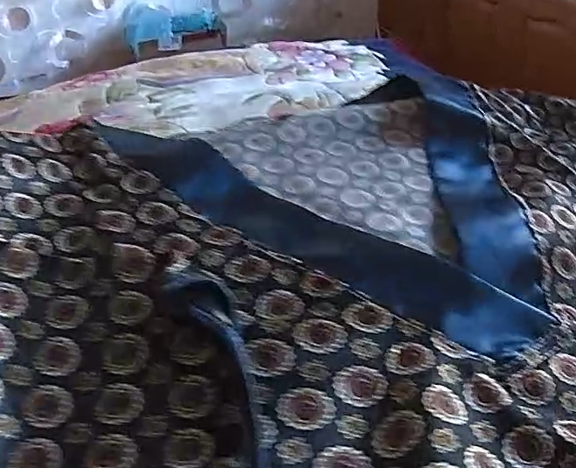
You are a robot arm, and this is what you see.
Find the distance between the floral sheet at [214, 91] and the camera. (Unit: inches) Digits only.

44.0

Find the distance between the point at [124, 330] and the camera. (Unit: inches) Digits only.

7.1

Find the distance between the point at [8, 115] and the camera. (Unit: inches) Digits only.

42.2

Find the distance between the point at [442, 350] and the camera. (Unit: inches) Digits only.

6.9

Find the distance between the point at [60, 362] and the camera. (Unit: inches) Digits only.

6.5

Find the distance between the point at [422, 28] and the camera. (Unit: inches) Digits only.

76.2

